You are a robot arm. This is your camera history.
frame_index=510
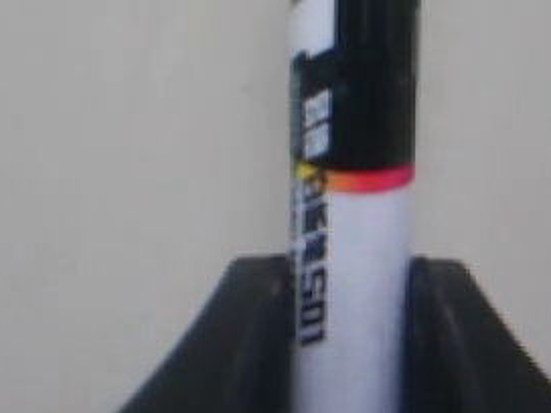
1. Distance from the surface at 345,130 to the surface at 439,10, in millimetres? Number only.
73
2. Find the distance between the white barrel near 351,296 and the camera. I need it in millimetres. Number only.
104
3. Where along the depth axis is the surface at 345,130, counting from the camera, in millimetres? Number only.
99
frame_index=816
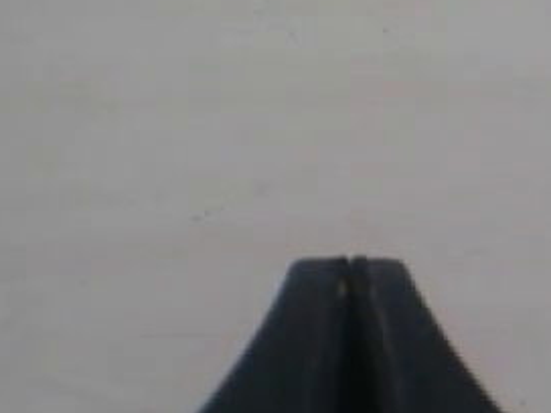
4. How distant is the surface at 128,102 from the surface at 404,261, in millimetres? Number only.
148
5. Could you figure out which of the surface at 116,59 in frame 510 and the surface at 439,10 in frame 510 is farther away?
surface at 116,59 in frame 510
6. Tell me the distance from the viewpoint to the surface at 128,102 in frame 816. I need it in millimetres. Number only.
438
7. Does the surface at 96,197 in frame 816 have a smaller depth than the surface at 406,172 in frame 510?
No.
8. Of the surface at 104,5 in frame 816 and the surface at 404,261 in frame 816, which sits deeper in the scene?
surface at 104,5 in frame 816
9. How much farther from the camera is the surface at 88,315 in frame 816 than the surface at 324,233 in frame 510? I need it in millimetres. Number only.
249
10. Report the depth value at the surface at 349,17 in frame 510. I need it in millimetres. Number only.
95
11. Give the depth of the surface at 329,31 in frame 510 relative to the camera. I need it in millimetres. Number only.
97
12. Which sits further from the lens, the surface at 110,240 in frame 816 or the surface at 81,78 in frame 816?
surface at 81,78 in frame 816
